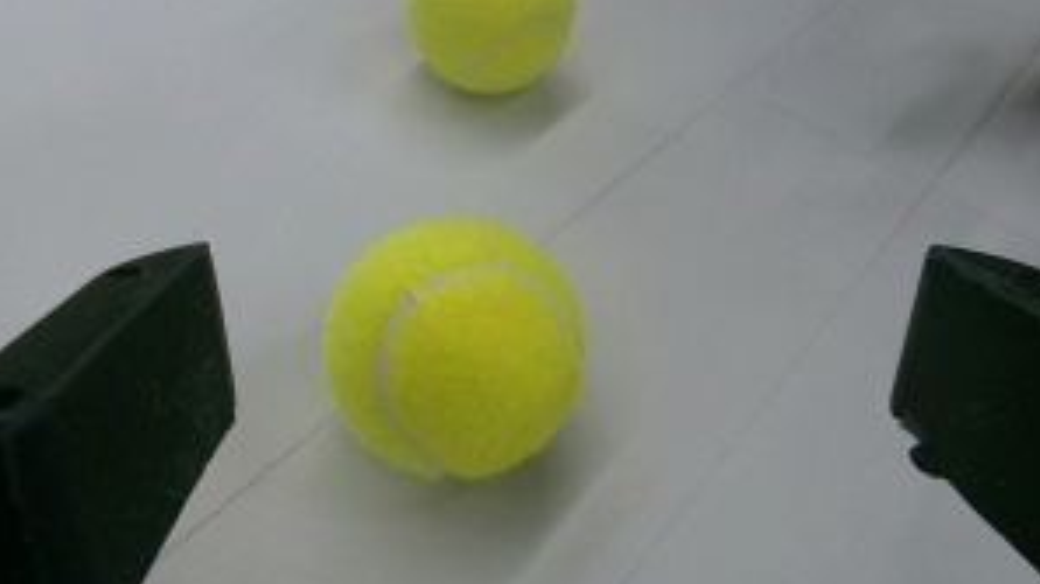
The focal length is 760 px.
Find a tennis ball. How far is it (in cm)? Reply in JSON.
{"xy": [456, 326], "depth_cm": 16.7}
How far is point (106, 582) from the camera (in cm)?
7.1
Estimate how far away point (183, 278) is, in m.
0.084
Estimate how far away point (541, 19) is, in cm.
27.9
